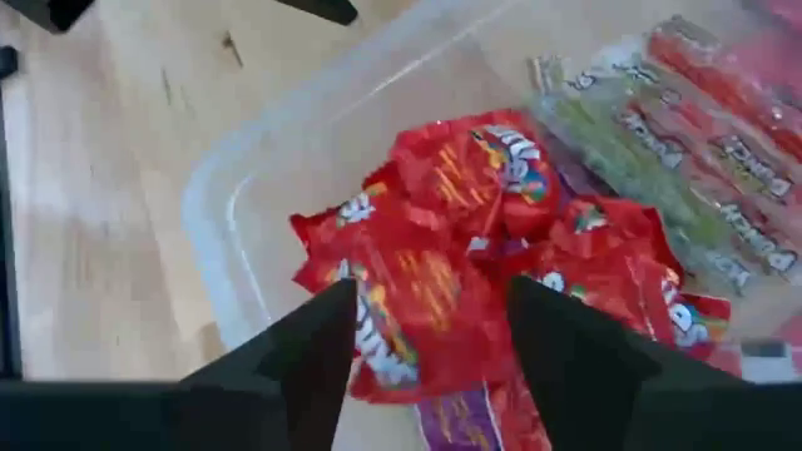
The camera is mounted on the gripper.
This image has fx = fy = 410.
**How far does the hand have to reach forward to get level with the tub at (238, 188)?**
12.5 cm

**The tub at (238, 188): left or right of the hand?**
left

